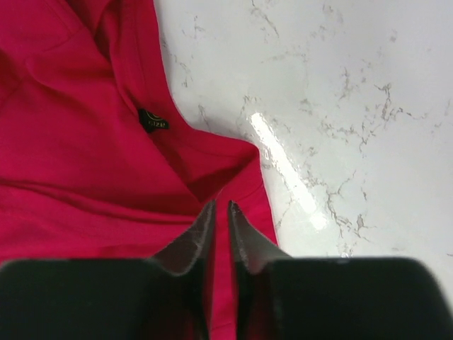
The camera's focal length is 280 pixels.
Q1. Rotate the picture 90 degrees anticlockwise: which edge, bottom or top, is the red cloth at pixel (71, 142) now closer to?
A1. bottom

Q2. To put the red cloth at pixel (71, 142) at the image centre by turning the camera, should the camera turn right or left?
A2. left

